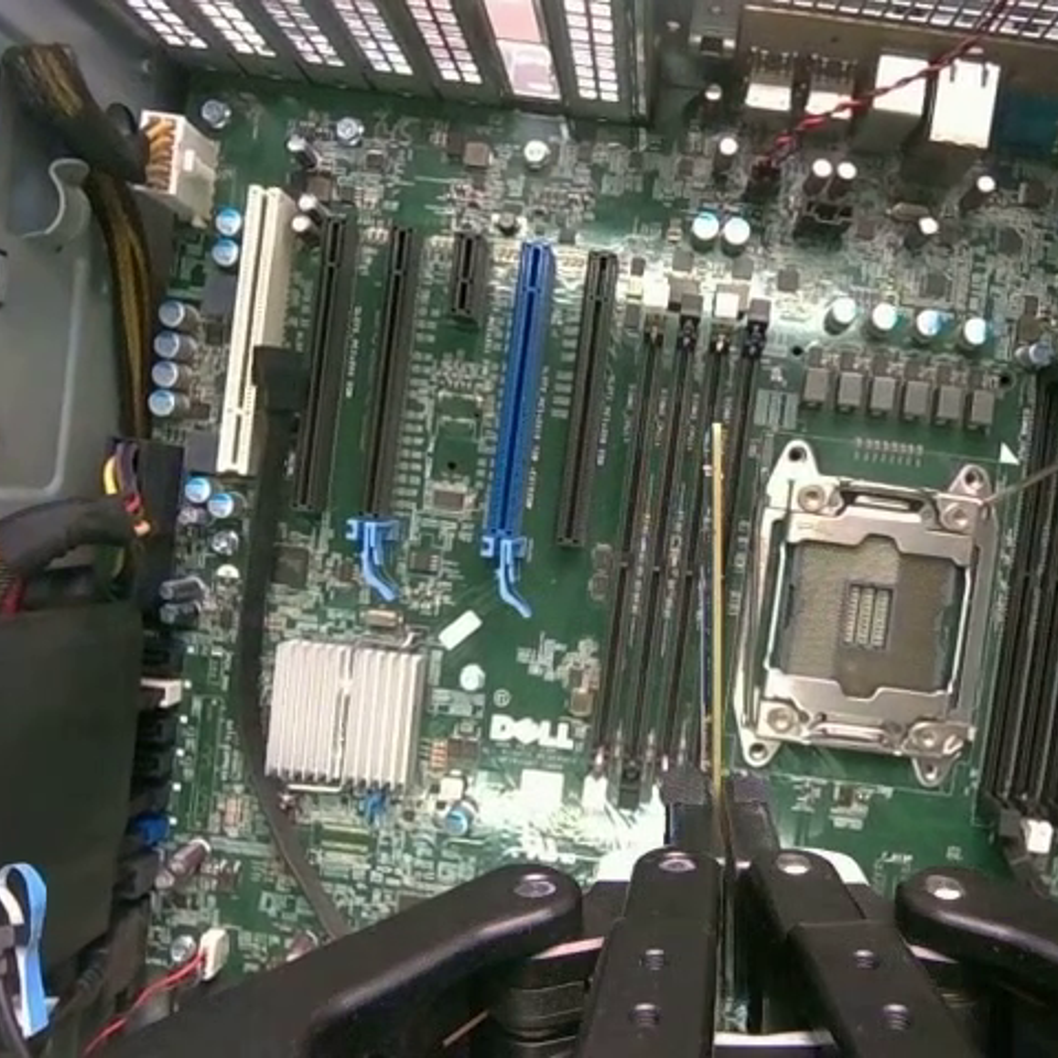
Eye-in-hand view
Input: To switch this shot from landscape to portrait, suppose you rotate it a quarter turn to the right, clockwise. Would the small silver heatsink at column 347, row 713 then sit below or above the empty silver CPU socket at column 867, row 596?
Output: above
Input: If the image were rotated 90 degrees counterclockwise, would the small silver heatsink at column 347, row 713 be above or below the empty silver CPU socket at column 867, row 596?
Output: below
